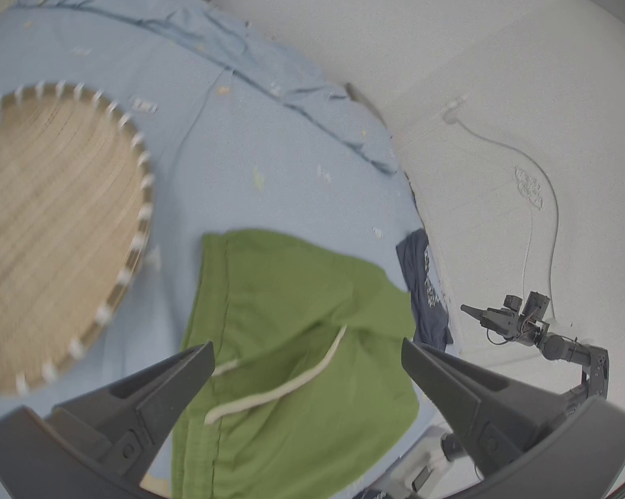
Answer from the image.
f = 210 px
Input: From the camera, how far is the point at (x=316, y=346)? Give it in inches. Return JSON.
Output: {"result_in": 10.5}
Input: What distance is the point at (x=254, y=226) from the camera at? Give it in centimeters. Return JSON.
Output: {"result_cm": 29.4}
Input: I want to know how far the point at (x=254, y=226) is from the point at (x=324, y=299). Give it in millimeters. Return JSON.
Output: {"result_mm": 143}
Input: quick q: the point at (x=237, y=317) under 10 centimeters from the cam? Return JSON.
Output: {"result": false}
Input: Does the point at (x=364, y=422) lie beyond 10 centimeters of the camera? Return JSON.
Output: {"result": true}
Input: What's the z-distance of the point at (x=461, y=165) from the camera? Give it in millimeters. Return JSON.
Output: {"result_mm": 896}
